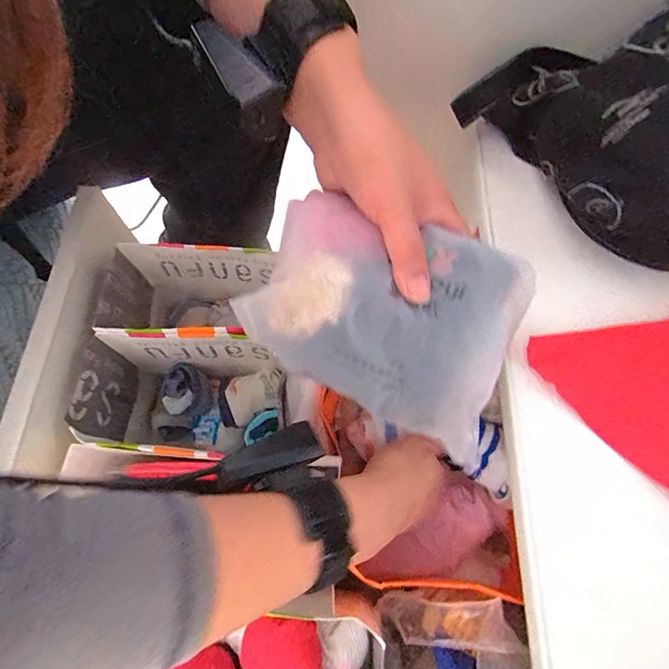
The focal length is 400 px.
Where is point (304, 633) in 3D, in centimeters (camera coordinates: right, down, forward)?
(-2.3, 22.5, 30.3)

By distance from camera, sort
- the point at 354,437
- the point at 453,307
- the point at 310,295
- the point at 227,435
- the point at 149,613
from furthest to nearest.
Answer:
the point at 227,435 > the point at 354,437 > the point at 453,307 > the point at 310,295 > the point at 149,613

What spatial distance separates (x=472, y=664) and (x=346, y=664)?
4.35 inches

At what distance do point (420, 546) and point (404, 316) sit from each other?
278 mm

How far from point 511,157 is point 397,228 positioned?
0.827ft

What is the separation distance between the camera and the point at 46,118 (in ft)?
0.524

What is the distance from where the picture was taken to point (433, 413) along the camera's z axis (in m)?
0.250

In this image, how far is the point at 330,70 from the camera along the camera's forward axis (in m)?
0.224

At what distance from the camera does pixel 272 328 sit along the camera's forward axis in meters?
0.239

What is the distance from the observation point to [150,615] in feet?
0.550

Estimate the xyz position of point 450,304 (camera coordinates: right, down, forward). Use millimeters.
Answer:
(71, -19, 246)

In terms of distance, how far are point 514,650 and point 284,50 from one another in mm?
413

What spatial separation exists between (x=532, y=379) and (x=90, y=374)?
1.213 ft

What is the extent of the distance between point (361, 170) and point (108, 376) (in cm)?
30.2

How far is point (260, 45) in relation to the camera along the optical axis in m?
0.236

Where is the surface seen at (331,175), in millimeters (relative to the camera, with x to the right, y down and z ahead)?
(-2, -99, 249)

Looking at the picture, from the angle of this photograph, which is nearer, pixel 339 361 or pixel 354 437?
pixel 339 361

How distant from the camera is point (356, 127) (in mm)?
227

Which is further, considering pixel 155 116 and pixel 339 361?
pixel 155 116

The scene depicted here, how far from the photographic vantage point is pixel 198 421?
44.1 centimetres

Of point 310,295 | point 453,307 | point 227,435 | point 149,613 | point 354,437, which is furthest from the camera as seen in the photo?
point 227,435

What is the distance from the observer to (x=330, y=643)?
0.344m

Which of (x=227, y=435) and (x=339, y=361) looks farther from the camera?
(x=227, y=435)
